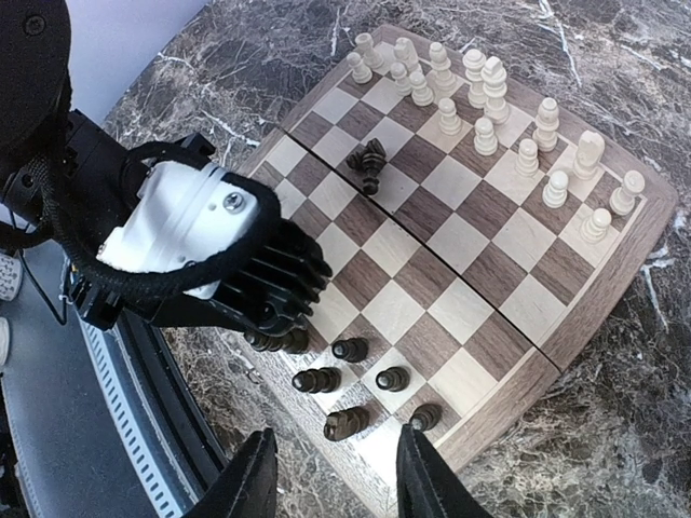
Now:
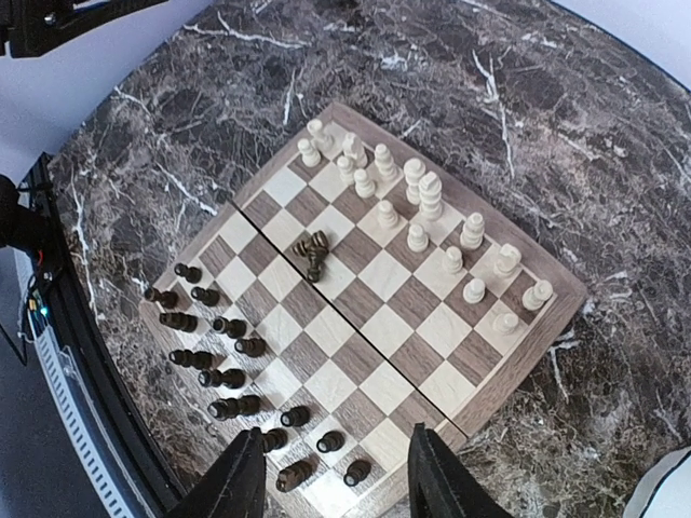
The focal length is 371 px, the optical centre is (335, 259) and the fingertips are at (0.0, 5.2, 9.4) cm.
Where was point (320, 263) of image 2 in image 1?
[378, 173]
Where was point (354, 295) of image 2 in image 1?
[418, 205]
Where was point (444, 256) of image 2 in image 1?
[517, 156]
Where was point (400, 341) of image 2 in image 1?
[474, 253]
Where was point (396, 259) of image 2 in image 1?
[463, 164]
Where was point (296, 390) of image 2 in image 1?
[352, 319]
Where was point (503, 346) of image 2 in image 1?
[594, 256]
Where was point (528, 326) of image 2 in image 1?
[620, 233]
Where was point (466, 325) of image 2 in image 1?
[550, 232]
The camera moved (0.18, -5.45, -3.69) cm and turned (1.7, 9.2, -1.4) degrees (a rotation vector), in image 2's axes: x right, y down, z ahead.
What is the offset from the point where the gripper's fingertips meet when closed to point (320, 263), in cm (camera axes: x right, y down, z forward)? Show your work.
In image 1: (378, 173)
Lens distortion: small
Without the rotation = (378, 173) rotated by (-1.7, -9.2, 1.4) degrees = (320, 185)
Disparity in y = 185 - 263 = -78 px
Pixels from centre = 185 - 259 = -74 px
Depth = (focal length * move down - pixels from centre * move ahead) / disparity = (371 * (-5.45) - (-74) * (-3.69)) / (-78) = (-2021.95 - 273.06) / (-78) = -2295.01 / (-78) = 29.4 cm
Right of the camera = (x - centre x) * depth / focal length = (320 - 335) * 29.4 / 371 = -1.2 cm
Down from the camera = (y - centre y) * depth / focal length = (263 - 259) * 29.4 / 371 = 0.3 cm
From the fingertips = (right, down, depth) - fingertips = (-1.2, 0.3, 29.4) - (0.0, 5.2, 9.4) = (-1.2, -4.9, 20.0) cm
Between the fingers? no
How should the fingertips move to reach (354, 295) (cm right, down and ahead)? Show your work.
In image 1: (418, 205)
Lens distortion: small
Without the rotation = (418, 205) rotated by (-1.7, -9.2, 1.4) degrees = (358, 219)
Disparity in y = 219 - 295 = -76 px
Pixels from centre = 219 - 259 = -40 px
Depth = (focal length * move down - pixels from centre * move ahead) / disparity = (371 * (-5.45) - (-40) * (-3.69)) / (-76) = (-2021.95 - 147.6) / (-76) = -2169.55 / (-76) = 28.5 cm
Right of the camera = (x - centre x) * depth / focal length = (354 - 335) * 28.5 / 371 = 1.5 cm
Down from the camera = (y - centre y) * depth / focal length = (295 - 259) * 28.5 / 371 = 2.8 cm
From the fingertips = (right, down, depth) - fingertips = (1.5, 2.8, 28.5) - (0.0, 5.2, 9.4) = (1.5, -2.4, 19.1) cm
Between the fingers? no
